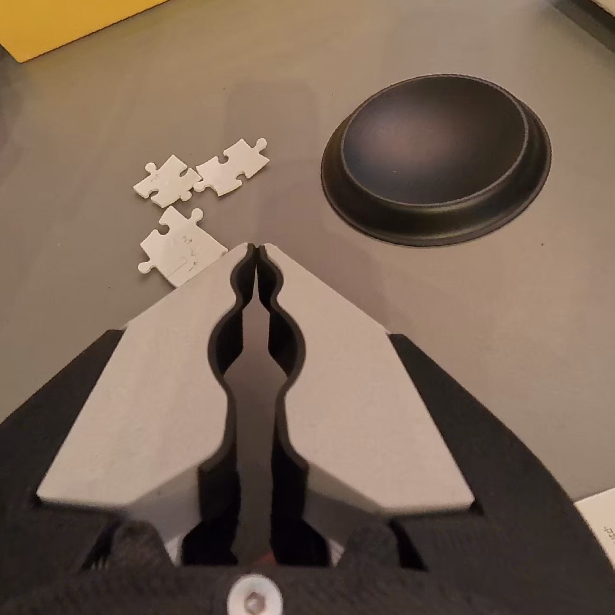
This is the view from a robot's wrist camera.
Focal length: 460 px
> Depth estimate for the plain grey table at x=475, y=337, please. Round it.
17cm
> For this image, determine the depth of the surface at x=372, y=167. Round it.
19cm
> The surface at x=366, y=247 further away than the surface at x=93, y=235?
no
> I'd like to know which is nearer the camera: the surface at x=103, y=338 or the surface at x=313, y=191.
the surface at x=103, y=338
